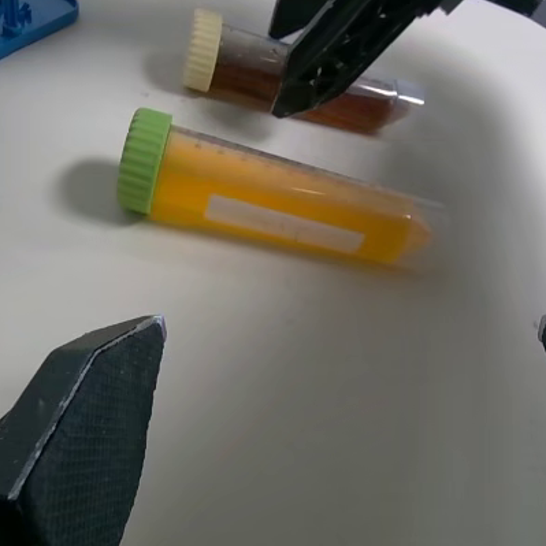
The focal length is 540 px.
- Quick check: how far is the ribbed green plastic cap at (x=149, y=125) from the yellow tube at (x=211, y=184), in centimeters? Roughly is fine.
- 3 centimeters
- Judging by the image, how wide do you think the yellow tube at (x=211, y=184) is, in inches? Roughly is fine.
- 1 inch
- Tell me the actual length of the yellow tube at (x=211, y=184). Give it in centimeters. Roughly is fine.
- 12 centimeters
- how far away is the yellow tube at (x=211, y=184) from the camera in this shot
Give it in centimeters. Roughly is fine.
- 18 centimeters
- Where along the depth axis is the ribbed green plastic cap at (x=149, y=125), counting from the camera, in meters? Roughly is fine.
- 0.17 meters
